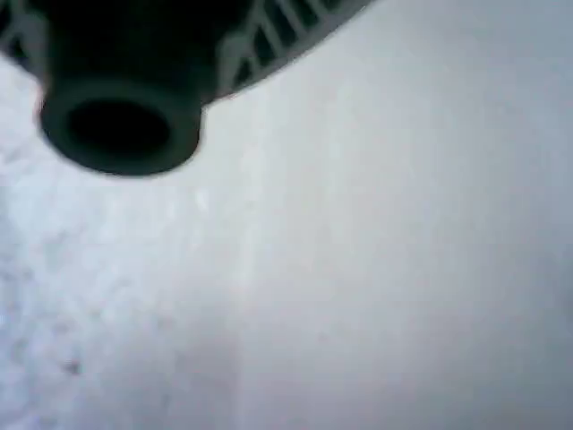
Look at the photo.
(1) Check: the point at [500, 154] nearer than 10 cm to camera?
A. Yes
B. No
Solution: B
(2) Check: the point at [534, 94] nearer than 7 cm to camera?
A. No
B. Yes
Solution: A
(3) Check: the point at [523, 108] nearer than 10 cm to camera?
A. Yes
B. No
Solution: B
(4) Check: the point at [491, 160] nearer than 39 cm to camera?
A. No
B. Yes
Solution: B
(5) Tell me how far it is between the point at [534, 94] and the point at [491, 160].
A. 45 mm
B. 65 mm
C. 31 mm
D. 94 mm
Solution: C
